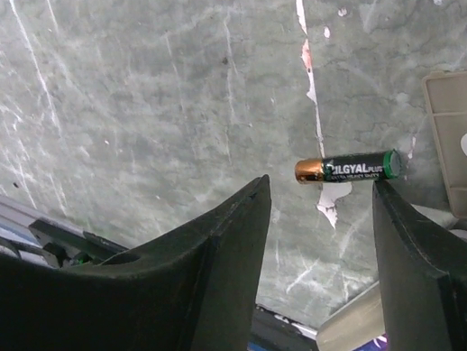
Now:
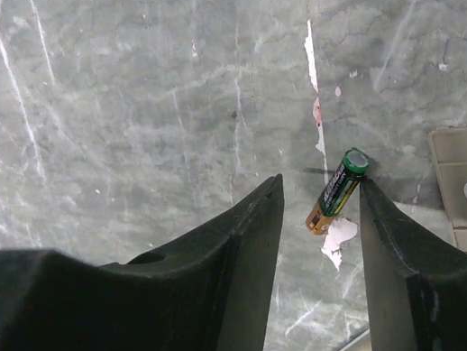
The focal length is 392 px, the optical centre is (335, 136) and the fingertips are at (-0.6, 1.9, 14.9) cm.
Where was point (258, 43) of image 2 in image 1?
out of view
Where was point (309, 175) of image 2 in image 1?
[302, 126]
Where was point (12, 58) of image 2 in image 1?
[18, 3]
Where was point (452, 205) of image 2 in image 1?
[448, 160]
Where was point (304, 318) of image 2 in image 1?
[303, 276]
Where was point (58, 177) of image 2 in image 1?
[71, 127]
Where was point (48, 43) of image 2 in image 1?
out of view
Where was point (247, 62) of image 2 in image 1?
[234, 2]
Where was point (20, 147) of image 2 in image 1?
[35, 97]
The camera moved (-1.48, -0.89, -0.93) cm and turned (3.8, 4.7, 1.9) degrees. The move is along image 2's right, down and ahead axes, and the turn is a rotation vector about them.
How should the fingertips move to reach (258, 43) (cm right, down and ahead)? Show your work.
Same point in image 1: out of view, so can't triangulate
Depth ≈ 13.7 cm
Right of the camera = (x − centre x) × depth ÷ focal length = (258 − 335) × 13.7 ÷ 392 = -2.7 cm
Down from the camera = (y − centre y) × depth ÷ focal length = (43 − 136) × 13.7 ÷ 392 = -3.3 cm
From the fingertips = (right, down, depth) − fingertips = (-2.7, -3.3, 13.7) − (-0.6, 1.9, 14.9) = (-2.1, -5.2, -1.2) cm
Between the fingers? no
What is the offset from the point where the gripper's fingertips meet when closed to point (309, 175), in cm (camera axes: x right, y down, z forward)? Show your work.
Same point in image 1: (302, 126)
Lens distortion: small
Corrected for the turn = (302, 126) rotated by (-3.8, -4.7, -1.9) degrees = (269, 154)
Shift in x = 269 − 309 = -40 px
Pixels from centre = 269 − 335 = -66 px
Depth = (focal length × move right − pixels from centre × move ahead) ÷ shift = (392 × (-1.48) − (-66) × (-0.93)) ÷ (-40) = (-580.16 − 61.38) ÷ (-40) = -641.54 ÷ (-40) = 16.0 cm
Right of the camera = (x − centre x) × depth ÷ focal length = (309 − 335) × 16.0 ÷ 392 = -1.1 cm
Down from the camera = (y − centre y) × depth ÷ focal length = (175 − 136) × 16.0 ÷ 392 = 1.6 cm
From the fingertips = (right, down, depth) − fingertips = (-1.1, 1.6, 16.0) − (-0.6, 1.9, 14.9) = (-0.5, -0.3, 1.1) cm
Between the fingers? maybe
